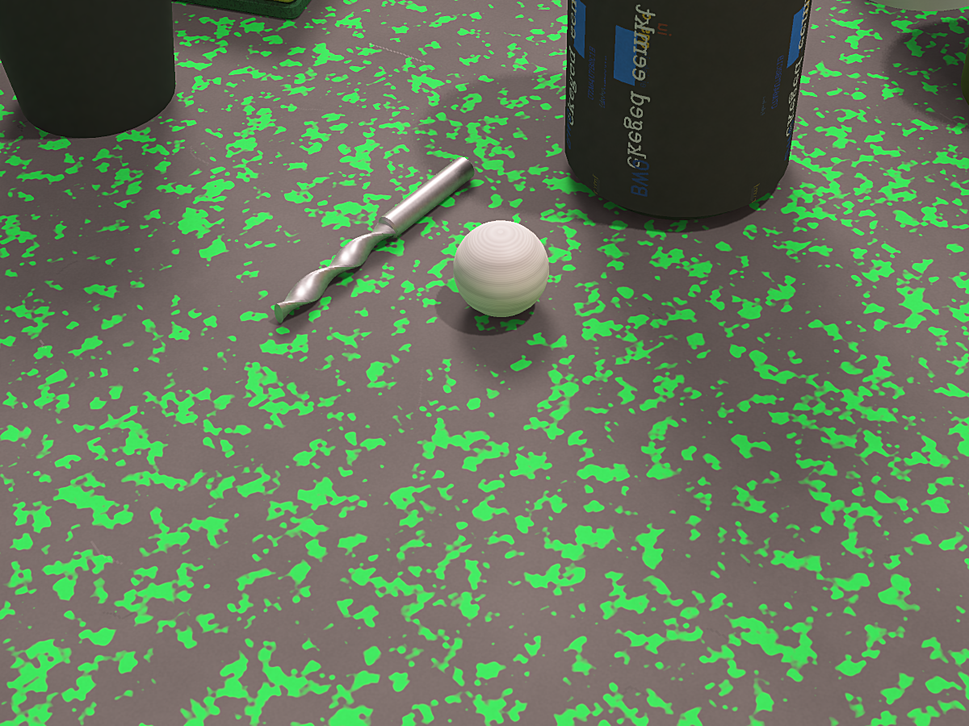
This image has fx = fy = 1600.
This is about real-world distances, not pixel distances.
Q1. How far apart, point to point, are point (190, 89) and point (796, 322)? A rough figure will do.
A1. In the real scene, point (190, 89) and point (796, 322) are separated by 209 mm, point to point.

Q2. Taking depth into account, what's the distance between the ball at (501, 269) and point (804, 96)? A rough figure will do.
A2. The ball at (501, 269) and point (804, 96) are 143 mm apart.

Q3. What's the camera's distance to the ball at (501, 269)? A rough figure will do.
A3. The estimated depth of the ball at (501, 269) from the camera is 413 mm.

